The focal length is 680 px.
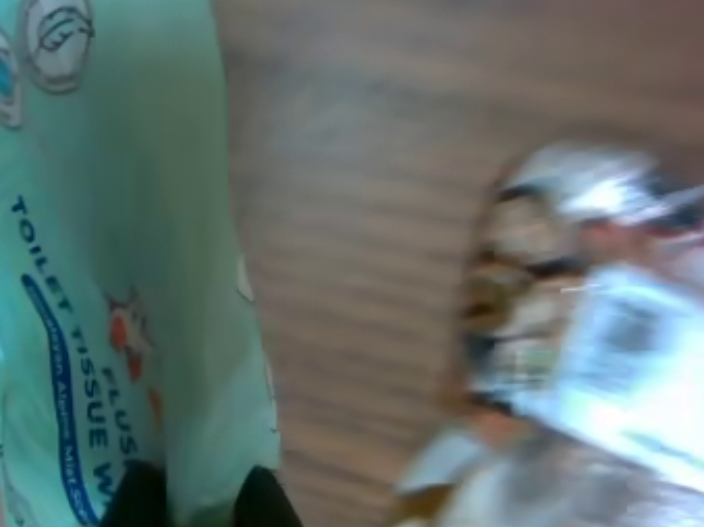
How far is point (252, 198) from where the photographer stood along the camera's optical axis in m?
0.172

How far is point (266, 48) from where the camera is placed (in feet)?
0.554

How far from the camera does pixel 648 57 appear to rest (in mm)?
199

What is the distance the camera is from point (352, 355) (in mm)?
186

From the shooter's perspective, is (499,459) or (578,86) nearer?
(499,459)

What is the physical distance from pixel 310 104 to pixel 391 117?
2.2 centimetres

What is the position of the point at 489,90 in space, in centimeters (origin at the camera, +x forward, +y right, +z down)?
(18.7, 3.5, -4.6)

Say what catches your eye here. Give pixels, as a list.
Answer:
- clear crinkly bag (644, 364)

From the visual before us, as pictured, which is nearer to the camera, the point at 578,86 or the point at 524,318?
the point at 524,318

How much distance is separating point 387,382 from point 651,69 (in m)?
0.111

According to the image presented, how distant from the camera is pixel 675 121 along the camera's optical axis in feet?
0.669

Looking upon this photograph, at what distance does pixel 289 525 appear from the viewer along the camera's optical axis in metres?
0.076

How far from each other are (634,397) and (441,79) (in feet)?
0.295

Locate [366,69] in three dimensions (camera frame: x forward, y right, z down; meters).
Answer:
(0.177, 0.003, -0.050)

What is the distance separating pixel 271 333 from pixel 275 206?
0.110 ft

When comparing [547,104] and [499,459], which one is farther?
[547,104]

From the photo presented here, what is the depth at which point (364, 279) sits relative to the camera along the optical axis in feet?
0.604

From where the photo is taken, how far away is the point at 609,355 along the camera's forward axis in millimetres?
170
